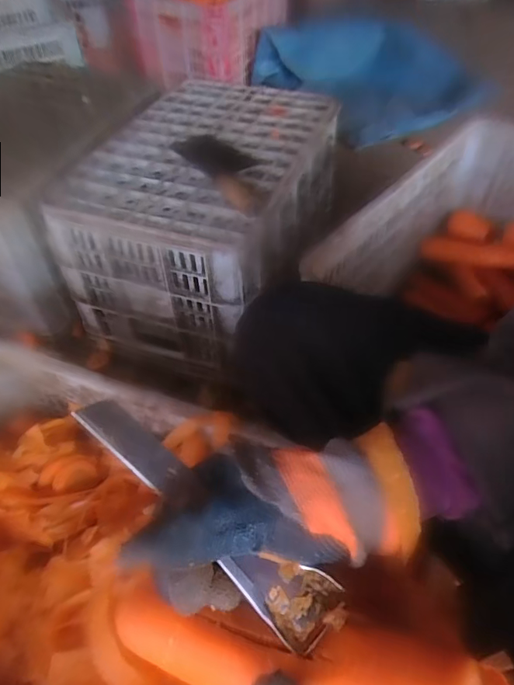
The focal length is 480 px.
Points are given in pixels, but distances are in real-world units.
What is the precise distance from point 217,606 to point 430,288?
727 millimetres

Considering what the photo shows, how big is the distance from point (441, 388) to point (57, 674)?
344 millimetres

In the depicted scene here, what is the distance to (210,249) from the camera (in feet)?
2.031

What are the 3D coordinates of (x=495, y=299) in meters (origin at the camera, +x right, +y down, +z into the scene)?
(0.402, -0.072, 0.801)

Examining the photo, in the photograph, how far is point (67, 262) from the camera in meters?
0.761

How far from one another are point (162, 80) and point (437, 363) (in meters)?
1.692

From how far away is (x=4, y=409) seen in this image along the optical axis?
1.859 ft

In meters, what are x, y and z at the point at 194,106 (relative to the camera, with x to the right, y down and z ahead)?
(-0.116, -0.439, 0.887)

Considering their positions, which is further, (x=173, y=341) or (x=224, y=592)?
(x=173, y=341)

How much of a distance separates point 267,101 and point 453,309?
0.527 meters

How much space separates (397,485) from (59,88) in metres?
1.008

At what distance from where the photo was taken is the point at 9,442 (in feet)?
1.786

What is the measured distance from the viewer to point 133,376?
861 millimetres

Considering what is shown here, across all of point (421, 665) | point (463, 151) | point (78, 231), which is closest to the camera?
point (421, 665)

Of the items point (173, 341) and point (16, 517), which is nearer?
point (16, 517)

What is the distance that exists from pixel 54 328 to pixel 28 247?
159mm

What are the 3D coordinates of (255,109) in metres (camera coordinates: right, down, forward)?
(-0.002, -0.440, 0.898)

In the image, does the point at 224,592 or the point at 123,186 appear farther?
the point at 123,186

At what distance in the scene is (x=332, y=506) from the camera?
233 mm

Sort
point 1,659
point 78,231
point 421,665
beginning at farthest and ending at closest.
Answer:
point 78,231 > point 1,659 > point 421,665

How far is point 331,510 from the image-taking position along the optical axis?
233 millimetres

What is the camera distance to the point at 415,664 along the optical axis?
21.3 cm

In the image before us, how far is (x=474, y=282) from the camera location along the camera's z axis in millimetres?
803
